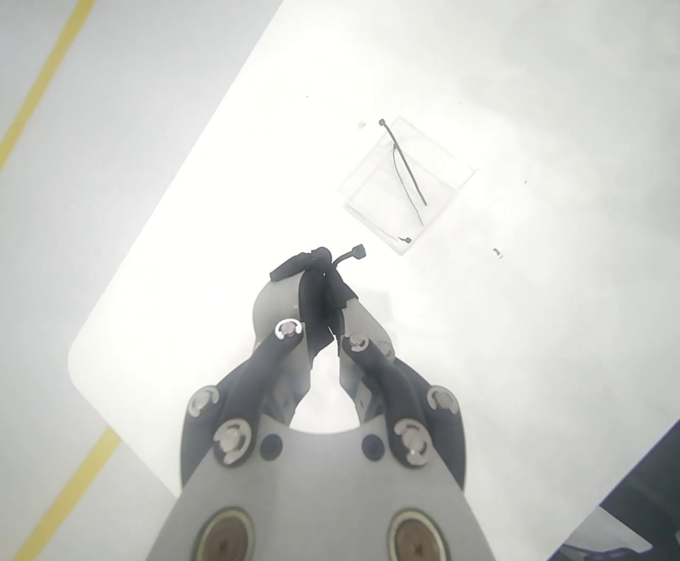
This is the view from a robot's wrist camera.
is the camera less than 200 millimetres away from the spot at (407, 241)
Answer yes or no. no
between the spot at (598, 491) and the spot at (308, 323) which is further from camera the spot at (598, 491)
In this picture, how far from the camera is the spot at (546, 445)? about 234 millimetres
How much distance separates the camera from the spot at (416, 297)? about 262 millimetres
